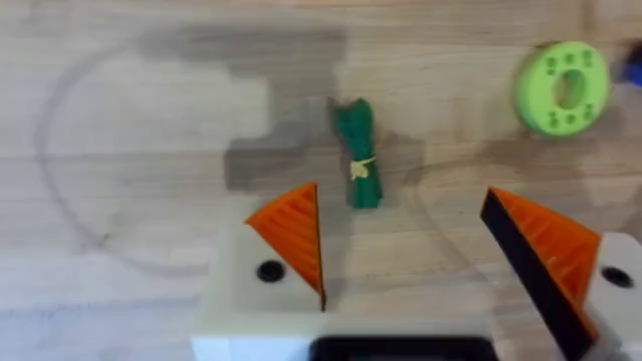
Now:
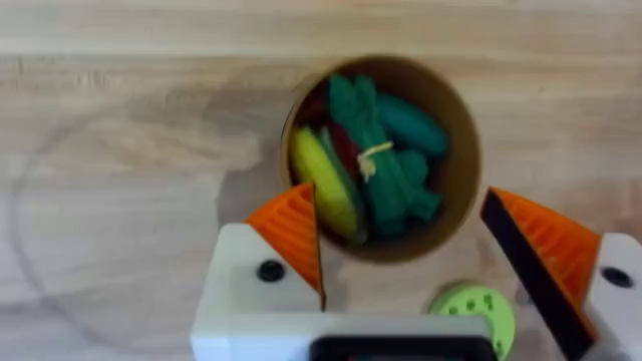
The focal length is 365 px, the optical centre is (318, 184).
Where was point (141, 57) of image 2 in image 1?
out of view
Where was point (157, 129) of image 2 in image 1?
out of view
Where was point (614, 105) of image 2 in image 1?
out of view
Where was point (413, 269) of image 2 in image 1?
[521, 17]
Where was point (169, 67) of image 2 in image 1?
out of view
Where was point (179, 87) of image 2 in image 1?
out of view
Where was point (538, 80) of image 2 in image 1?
out of view
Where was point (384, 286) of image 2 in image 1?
[490, 29]
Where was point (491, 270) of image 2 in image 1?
[595, 35]
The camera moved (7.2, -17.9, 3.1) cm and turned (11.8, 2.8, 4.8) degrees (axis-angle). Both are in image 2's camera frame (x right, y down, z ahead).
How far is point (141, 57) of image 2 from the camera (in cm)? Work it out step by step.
Match in image 1: out of view, so can't triangulate
Depth by eye ≈ 28.7 cm
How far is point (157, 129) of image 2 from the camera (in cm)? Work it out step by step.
Match in image 1: out of view, so can't triangulate
Depth by eye ≈ 29.0 cm
